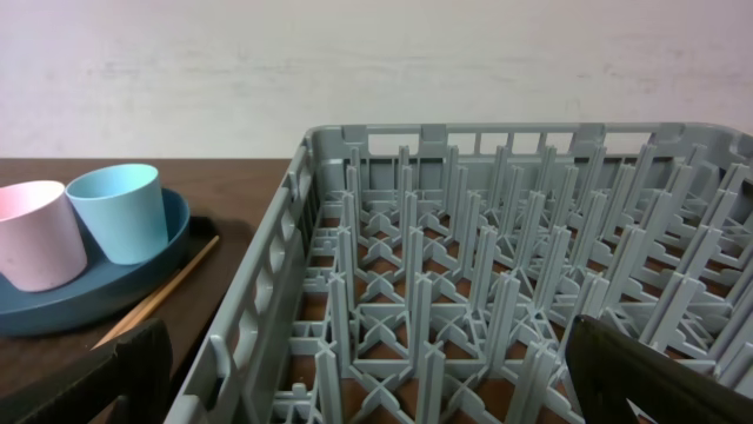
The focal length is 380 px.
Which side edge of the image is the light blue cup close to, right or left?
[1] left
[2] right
1

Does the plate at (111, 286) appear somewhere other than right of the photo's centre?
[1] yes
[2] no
1

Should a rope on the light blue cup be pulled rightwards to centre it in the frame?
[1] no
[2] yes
2

